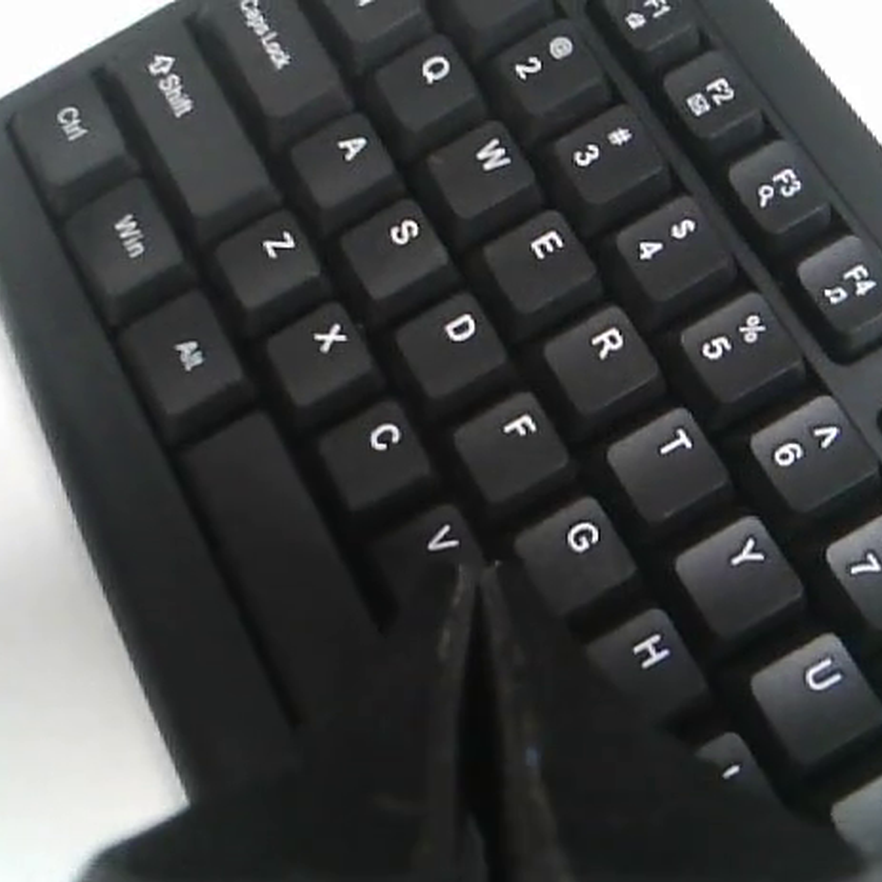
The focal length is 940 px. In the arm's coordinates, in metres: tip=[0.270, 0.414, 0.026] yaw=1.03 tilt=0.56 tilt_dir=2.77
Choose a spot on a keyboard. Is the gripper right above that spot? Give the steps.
Keyboard: pixel (381, 290)
Spot straight below the gripper: (483, 674)
Offset right in the image ≈ -0.018 m
Offset up in the image ≈ 0.059 m
Image right, in the arm's axes = (cos(yaw), sin(yaw)) = (cos(1.03), sin(1.03)) = (0.515, 0.857)
Image up, in the arm's axes = (-sin(yaw), cos(yaw)) = (-0.857, 0.515)
Move = offset right · image right + offset up · image up = -0.018 · (0.515, 0.857) + 0.059 · (-0.857, 0.515) = (-0.060, 0.015) m
Target = tip + move = (0.270, 0.414) + (-0.060, 0.015) = (0.210, 0.429) m
Length of the move = √((-0.060)² + 0.015²) = 0.062 m
Lined up (within 0.02 m)? 0.062 ≥ 0.02, so no
